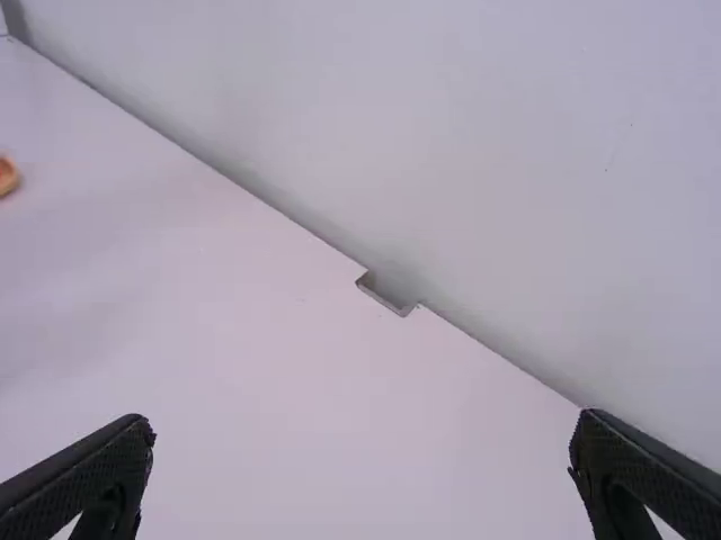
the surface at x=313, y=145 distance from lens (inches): 19
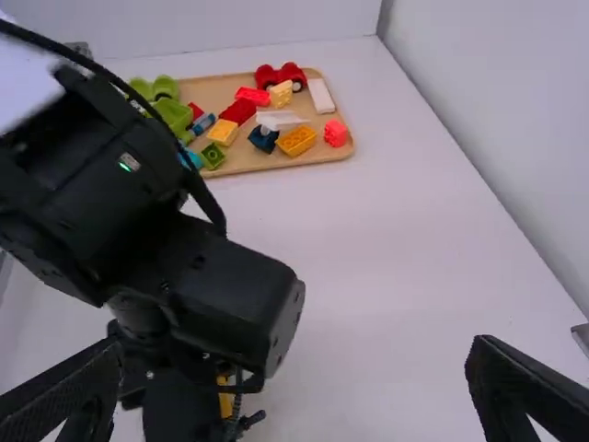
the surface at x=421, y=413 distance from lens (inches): 14
